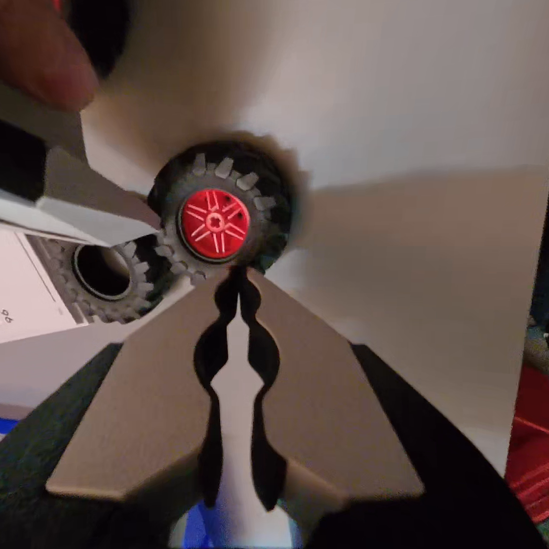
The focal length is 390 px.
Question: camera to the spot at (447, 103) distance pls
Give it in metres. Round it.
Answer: 0.14 metres

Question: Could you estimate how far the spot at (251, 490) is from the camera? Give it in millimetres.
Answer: 253 millimetres

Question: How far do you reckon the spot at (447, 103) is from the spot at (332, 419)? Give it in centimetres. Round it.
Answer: 11 centimetres

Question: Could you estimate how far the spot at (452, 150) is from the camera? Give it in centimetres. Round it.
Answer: 15 centimetres

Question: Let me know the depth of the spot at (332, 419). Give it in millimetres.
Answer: 76 millimetres

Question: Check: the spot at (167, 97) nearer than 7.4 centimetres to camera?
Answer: No

